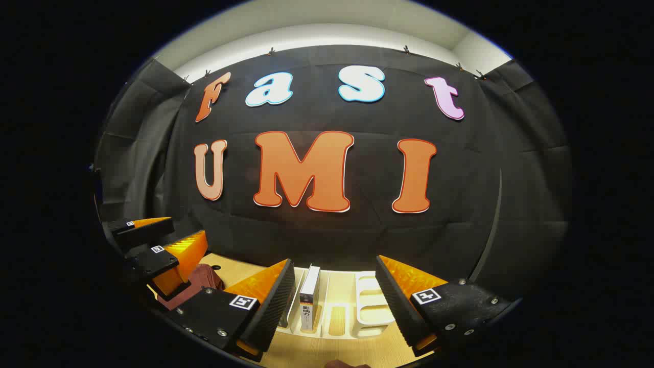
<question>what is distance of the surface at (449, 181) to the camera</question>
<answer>~0.502 metres</answer>
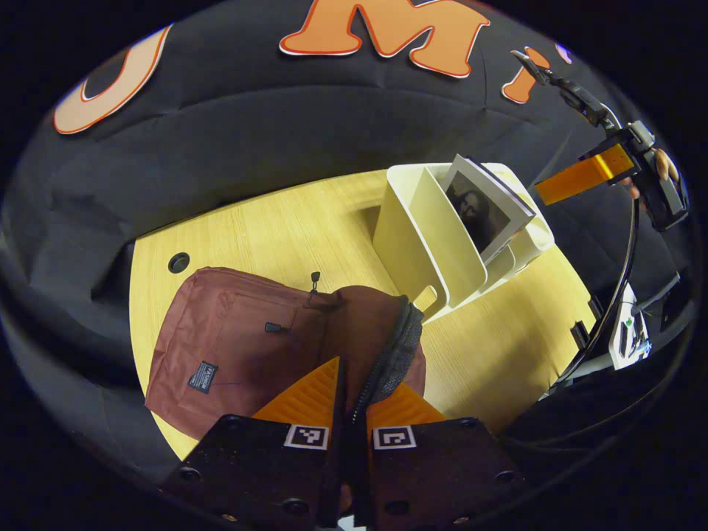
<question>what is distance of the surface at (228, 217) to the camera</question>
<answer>~0.491 metres</answer>
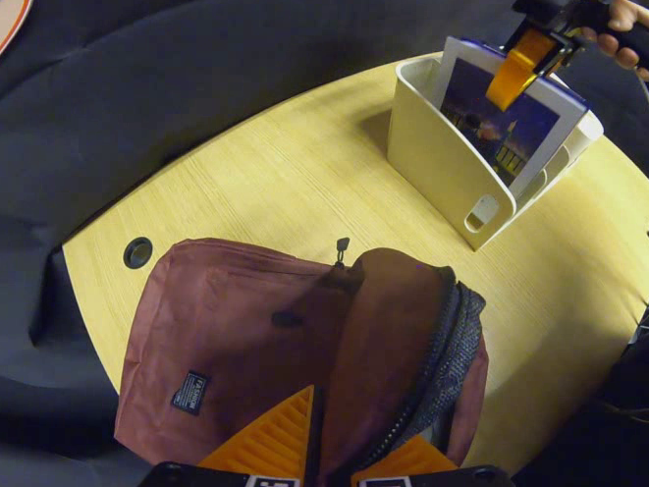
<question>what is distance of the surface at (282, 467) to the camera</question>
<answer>~0.071 metres</answer>
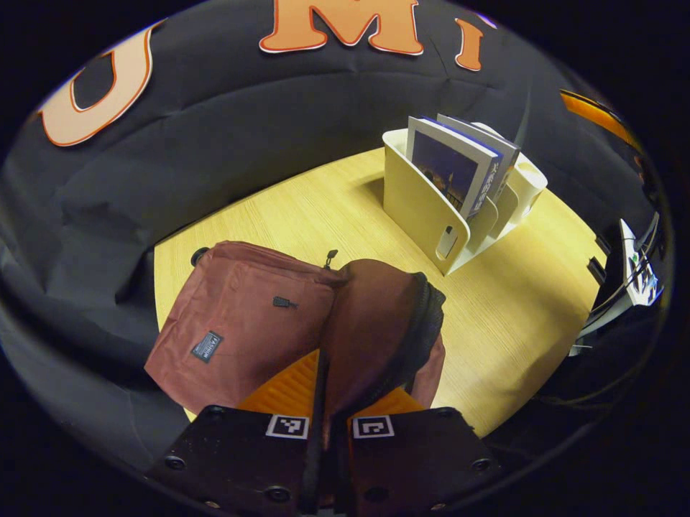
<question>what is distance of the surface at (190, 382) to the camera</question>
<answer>~0.214 metres</answer>
